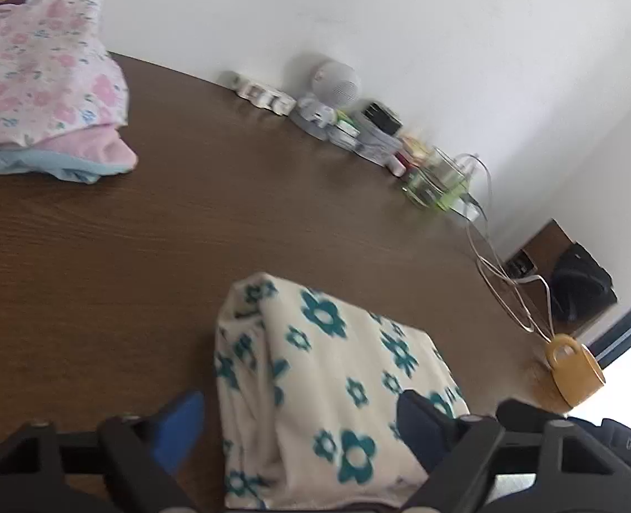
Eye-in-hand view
1. Which object, point 493,287 or point 120,138, has more distance to the camera?
Point 493,287.
2. what is distance between point 464,126 and point 493,287
A rough figure will do. Write numbers in words.
Forty-six centimetres.
3. What is the true 3D distance from point 34,213 to point 43,3? A rough figure will do. Write numbers in words.
Twenty-three centimetres.
4. depth of point 217,359
A rough figure will do. Write numbers in words.
Twenty-two centimetres.
5. How far is point 43,3 from where the picture was taken? A rough figure will do. Write numbers in words.
Twenty-seven centimetres.
6. Which is farther out, point 518,183 or point 34,213?
Point 518,183.
